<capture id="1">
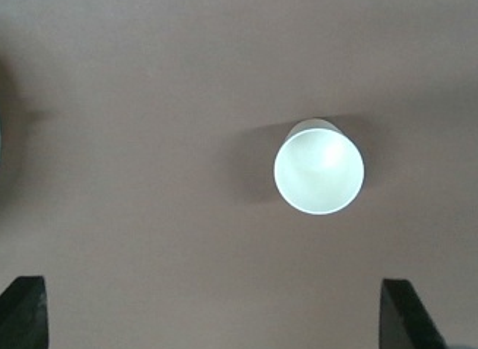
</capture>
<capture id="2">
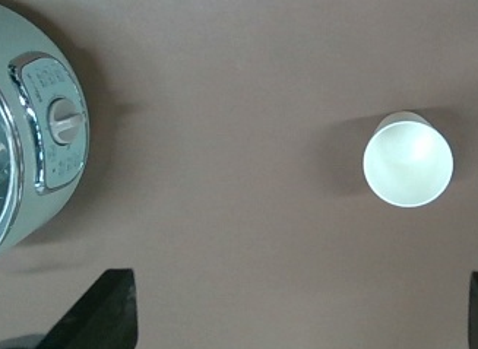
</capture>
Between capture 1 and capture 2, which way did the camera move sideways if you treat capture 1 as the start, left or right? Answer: left
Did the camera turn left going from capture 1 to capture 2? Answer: yes
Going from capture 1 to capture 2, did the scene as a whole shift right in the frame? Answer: yes
